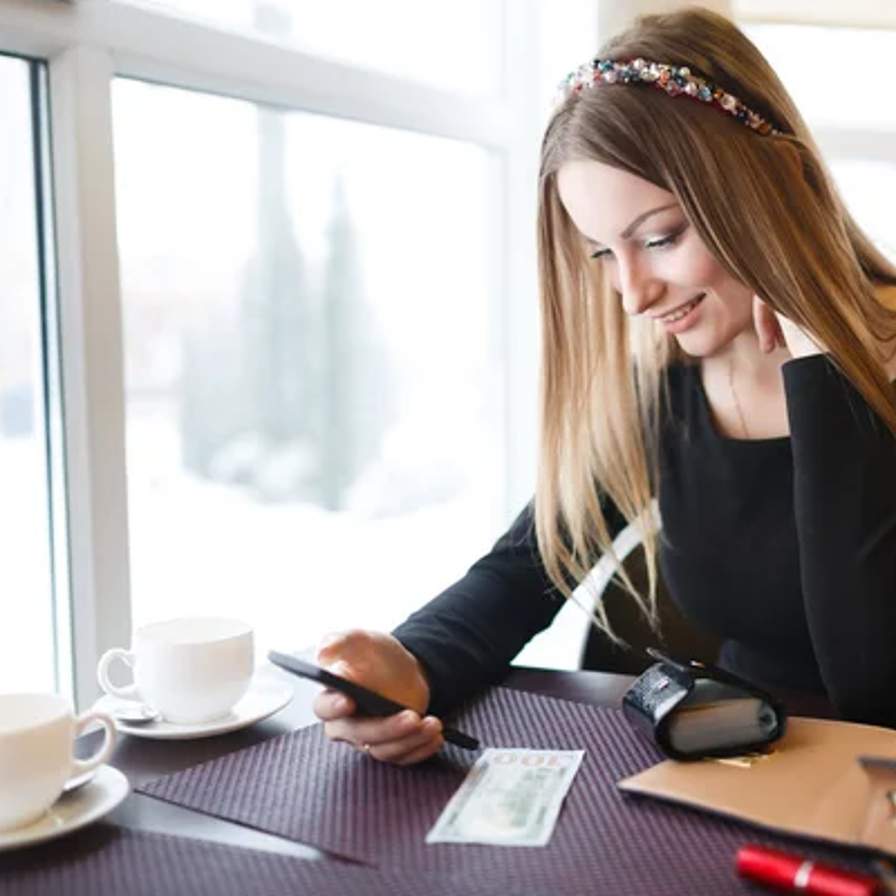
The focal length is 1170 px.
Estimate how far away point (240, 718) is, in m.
0.929
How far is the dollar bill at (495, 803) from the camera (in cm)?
77.6
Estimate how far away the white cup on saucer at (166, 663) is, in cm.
90.5
